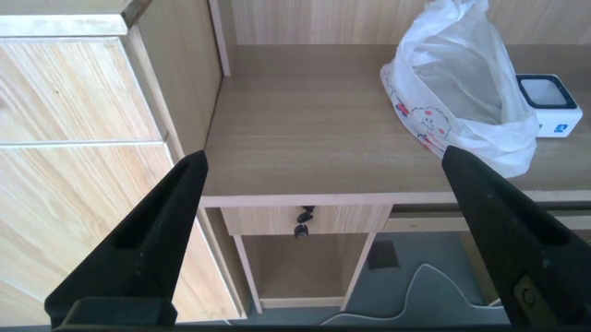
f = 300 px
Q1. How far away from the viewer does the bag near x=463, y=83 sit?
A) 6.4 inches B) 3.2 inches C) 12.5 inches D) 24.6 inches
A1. D) 24.6 inches

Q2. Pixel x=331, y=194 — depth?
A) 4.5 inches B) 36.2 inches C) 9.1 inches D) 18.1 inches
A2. D) 18.1 inches

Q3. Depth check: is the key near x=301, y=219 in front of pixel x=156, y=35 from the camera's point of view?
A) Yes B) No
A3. B) No

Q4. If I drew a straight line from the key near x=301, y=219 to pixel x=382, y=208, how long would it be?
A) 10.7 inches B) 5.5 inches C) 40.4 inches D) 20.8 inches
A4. B) 5.5 inches

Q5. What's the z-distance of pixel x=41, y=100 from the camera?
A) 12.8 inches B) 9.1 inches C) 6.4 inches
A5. A) 12.8 inches

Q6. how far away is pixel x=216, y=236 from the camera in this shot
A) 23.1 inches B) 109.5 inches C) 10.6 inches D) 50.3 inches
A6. A) 23.1 inches

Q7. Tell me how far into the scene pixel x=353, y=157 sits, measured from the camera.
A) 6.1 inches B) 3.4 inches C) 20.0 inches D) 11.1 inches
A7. C) 20.0 inches

